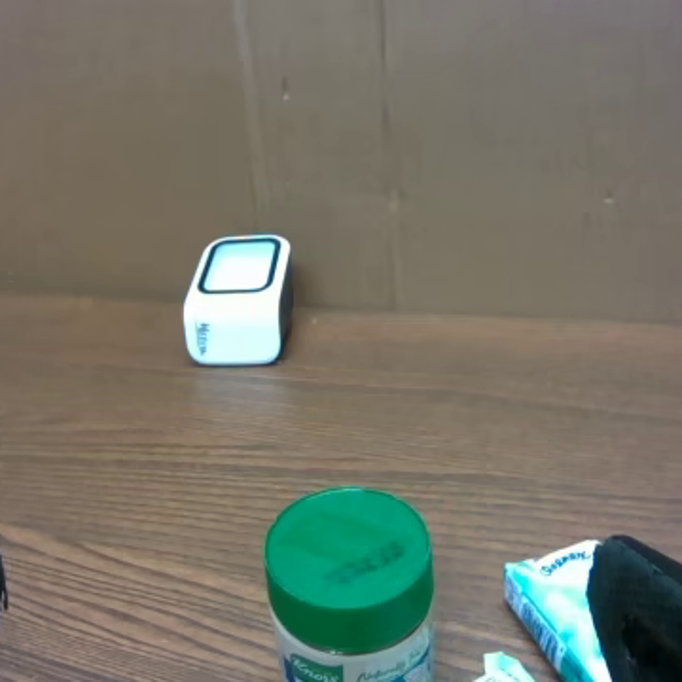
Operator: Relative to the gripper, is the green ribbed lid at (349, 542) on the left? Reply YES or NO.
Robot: NO
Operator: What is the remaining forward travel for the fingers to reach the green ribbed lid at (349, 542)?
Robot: 11.3 centimeters
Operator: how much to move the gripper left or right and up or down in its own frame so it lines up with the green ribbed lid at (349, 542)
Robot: 1.9 centimeters right and 10.1 centimeters down
